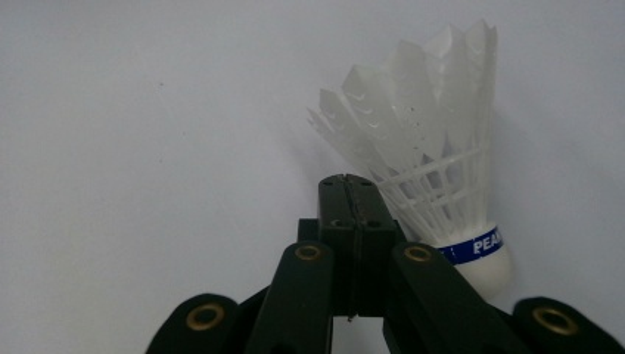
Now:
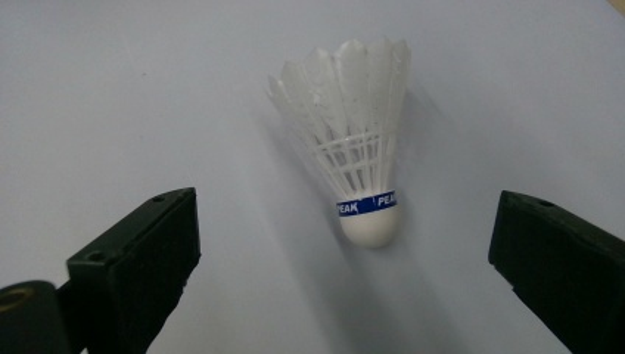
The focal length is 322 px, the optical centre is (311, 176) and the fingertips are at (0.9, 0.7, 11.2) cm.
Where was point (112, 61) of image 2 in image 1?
[122, 69]
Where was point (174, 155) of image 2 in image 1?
[202, 184]
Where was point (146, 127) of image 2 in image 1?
[166, 149]
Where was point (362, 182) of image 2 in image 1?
[463, 217]
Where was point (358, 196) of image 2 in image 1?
[456, 239]
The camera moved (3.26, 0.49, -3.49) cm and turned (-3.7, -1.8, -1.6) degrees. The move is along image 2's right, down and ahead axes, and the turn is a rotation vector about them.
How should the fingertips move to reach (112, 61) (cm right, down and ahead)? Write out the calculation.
Same point in image 1: (122, 69)
Lens distortion: small
With the camera's turn undone = (122, 69) rotated by (3.7, 1.8, 1.6) degrees = (134, 42)
Shift in x = 134 − 112 = 22 px
Pixels from centre = 134 − 311 = -177 px
Depth = (focal length × move right − pixels from centre × move ahead) / shift = (322 × 3.26 − (-177) × (-3.49)) / 22 = (1049.72 − 617.73) / 22 = 431.99 / 22 = 19.6 cm
Right of the camera ≈ -12.3 cm
Down from the camera ≈ -7.1 cm
Offset = (right, down, depth) − fingertips = (-12.3, -7.1, 19.6) − (0.9, 0.7, 11.2) = (-13.2, -7.8, 8.4) cm
Would closing now pinch that exact spot? no
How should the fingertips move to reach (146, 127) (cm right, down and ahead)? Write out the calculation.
Same point in image 1: (166, 149)
Lens distortion: small
With the camera's turn undone = (166, 149) rotated by (3.7, 1.8, 1.6) degrees = (178, 125)
Shift in x = 178 − 146 = 32 px
Pixels from centre = 178 − 311 = -133 px
Depth = (focal length × move right − pixels from centre × move ahead) / shift = (322 × 3.26 − (-133) × (-3.49)) / 32 = (1049.72 − 464.17) / 32 = 585.55 / 32 = 18.3 cm
Right of the camera = (x − centre x) × depth / focal length = (146 − 311) × 18.3 / 322 = -9.4 cm
Down from the camera = (y − centre y) × depth / focal length = (127 − 176) × 18.3 / 322 = -2.8 cm
Offset = (right, down, depth) − fingertips = (-9.4, -2.8, 18.3) − (0.9, 0.7, 11.2) = (-10.3, -3.5, 7.1) cm
Would closing now pinch that exact spot? no
